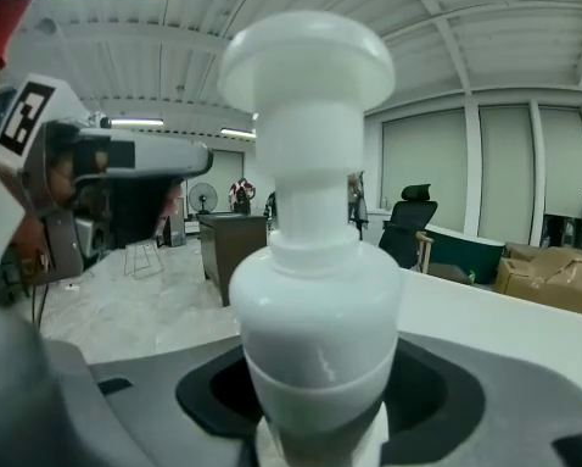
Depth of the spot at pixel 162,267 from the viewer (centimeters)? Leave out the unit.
254.5

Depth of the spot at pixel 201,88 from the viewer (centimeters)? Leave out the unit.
264.8

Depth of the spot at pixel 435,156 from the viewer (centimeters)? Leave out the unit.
228.7

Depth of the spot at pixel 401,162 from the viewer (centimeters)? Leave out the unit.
282.4

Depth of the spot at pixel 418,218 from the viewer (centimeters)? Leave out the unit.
137.6

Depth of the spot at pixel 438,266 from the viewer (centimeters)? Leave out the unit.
113.5

